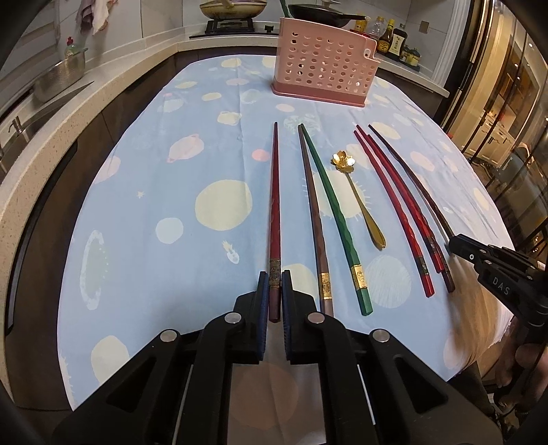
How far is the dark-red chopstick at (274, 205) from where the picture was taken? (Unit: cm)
18.1 cm

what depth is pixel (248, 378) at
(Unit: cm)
10.4 cm

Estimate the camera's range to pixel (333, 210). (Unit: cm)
18.4 cm

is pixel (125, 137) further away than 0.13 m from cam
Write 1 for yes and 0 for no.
1

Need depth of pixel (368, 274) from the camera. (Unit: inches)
6.1 in

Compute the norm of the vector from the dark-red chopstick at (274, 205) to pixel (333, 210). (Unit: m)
0.053 m

